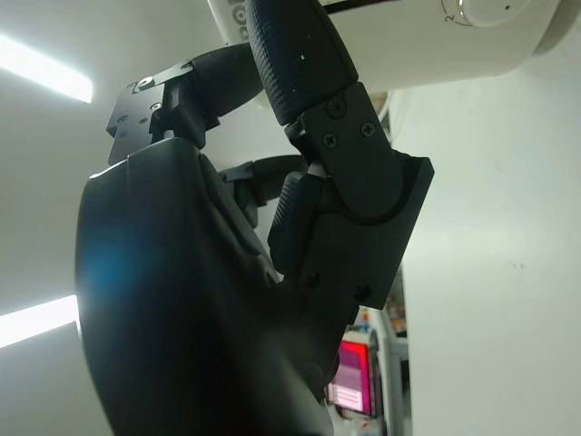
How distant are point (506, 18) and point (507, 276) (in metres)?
0.17

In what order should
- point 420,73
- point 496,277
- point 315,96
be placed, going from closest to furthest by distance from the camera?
point 315,96 → point 420,73 → point 496,277

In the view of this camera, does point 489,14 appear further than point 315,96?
Yes

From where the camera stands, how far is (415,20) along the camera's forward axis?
12.8 cm

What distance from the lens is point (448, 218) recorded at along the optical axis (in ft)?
1.00

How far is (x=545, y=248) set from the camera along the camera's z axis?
157mm

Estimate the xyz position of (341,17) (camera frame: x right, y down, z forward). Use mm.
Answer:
(28, -94, 131)

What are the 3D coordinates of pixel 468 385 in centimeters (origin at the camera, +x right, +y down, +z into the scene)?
(19.2, 18.1, 27.5)

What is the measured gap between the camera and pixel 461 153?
26.3 centimetres

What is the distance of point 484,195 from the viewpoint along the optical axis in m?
0.23

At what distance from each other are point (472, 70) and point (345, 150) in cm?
13.2

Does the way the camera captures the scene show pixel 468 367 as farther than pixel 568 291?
Yes

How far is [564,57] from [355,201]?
154mm

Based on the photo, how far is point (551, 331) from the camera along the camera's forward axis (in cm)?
15.3

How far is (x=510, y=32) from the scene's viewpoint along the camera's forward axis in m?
0.13

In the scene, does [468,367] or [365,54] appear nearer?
[365,54]

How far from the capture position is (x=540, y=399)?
0.530ft

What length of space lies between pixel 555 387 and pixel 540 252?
0.08 metres

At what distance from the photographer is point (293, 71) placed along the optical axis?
2.68 inches

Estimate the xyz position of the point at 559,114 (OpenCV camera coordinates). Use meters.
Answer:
(0.145, -0.050, 0.137)

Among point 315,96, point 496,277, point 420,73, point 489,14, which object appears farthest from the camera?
point 496,277

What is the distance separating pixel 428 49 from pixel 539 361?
0.20 m

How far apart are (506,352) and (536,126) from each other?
16.7 centimetres
